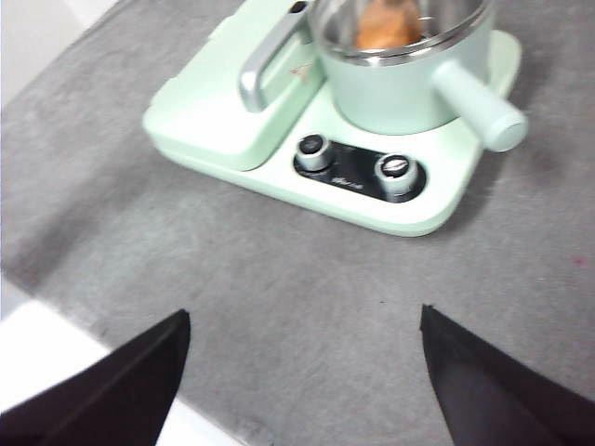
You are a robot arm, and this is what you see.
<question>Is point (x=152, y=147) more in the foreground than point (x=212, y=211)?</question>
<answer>No</answer>
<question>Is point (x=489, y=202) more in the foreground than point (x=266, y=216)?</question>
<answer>Yes</answer>
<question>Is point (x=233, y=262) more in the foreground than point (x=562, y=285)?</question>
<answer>No</answer>
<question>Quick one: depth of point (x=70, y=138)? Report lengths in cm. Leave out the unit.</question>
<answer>65.7</answer>
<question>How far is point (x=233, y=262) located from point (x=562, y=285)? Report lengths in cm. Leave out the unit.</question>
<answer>29.8</answer>
